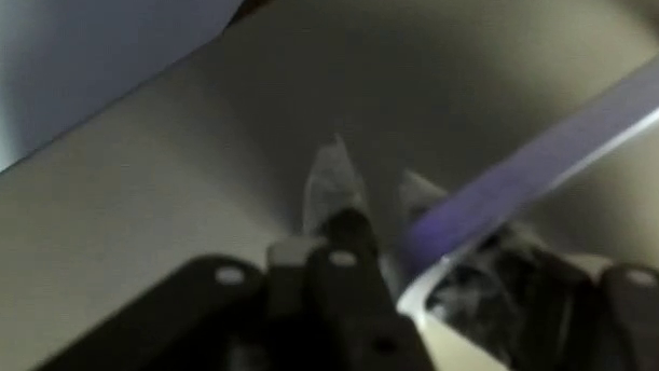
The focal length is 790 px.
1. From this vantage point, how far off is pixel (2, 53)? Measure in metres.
Approx. 0.535 m
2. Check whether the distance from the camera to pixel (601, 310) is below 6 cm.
No
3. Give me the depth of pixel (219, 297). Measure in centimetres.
Approx. 11.4 cm
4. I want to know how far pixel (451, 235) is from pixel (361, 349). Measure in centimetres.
Approx. 5.2 cm
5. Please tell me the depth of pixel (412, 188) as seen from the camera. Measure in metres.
Approx. 0.177 m
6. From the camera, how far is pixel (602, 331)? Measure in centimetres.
Approx. 11.2 cm
